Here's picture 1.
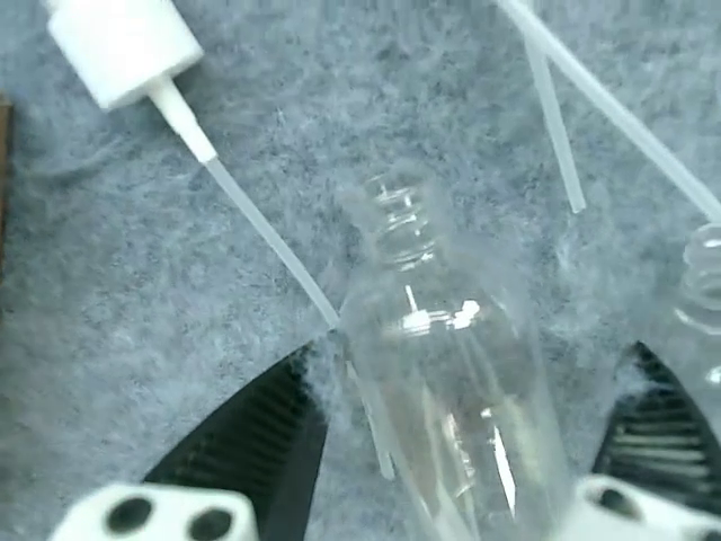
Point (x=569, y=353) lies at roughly 13.8 cm from the camera.
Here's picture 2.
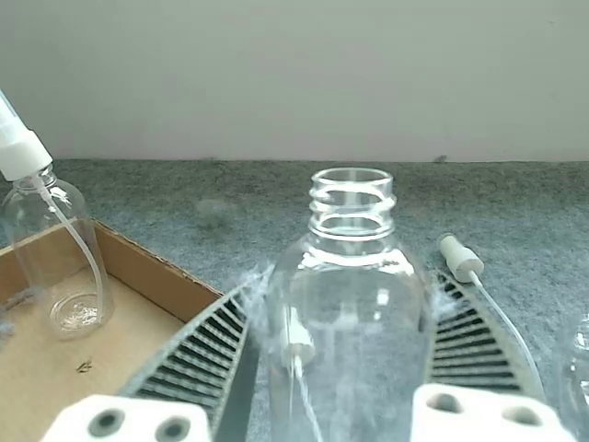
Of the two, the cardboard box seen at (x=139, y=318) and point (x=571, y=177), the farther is point (x=571, y=177).
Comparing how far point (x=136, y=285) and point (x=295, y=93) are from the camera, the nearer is point (x=136, y=285).
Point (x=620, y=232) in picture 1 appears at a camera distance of 12.1 cm.
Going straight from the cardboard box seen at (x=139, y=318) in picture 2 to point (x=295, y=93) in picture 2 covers 27.1 cm.
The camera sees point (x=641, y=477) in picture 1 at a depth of 7.5 cm.
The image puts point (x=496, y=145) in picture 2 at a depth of 48.4 cm.
